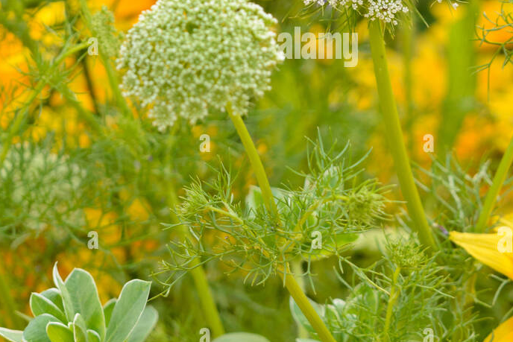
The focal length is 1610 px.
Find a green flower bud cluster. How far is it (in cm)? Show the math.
Pixel: (198, 55)
Edges: (121, 86), (275, 22)
Span in the image = √((275 - 121)² + (86 - 22)²) = 167 px
Real span ≈ 5.2 cm
Depth = focal length × real span / span in the image = 1610 × 5.2 / 167 = 50.1 cm
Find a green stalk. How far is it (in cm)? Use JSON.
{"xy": [284, 270], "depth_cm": 53.2}
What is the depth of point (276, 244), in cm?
53.7
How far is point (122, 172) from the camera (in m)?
0.681
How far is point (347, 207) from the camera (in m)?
0.540
